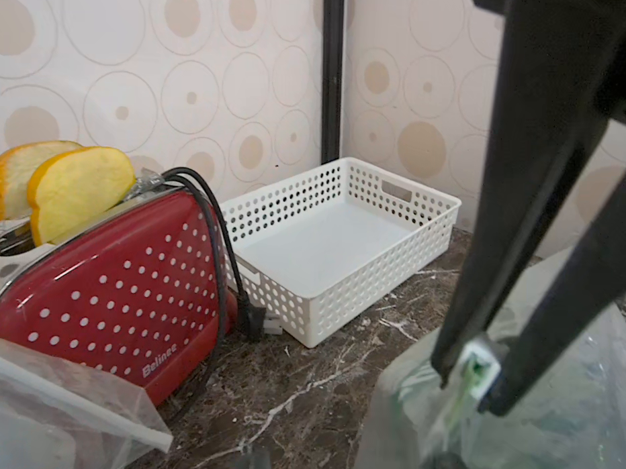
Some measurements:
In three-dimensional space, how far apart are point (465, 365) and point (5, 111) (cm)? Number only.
60.0

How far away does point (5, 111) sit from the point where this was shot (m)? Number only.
0.534

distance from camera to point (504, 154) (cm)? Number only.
8.2

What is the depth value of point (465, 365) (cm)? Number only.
9.6

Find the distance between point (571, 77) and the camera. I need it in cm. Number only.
7.2

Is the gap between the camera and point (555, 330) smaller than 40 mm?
No.

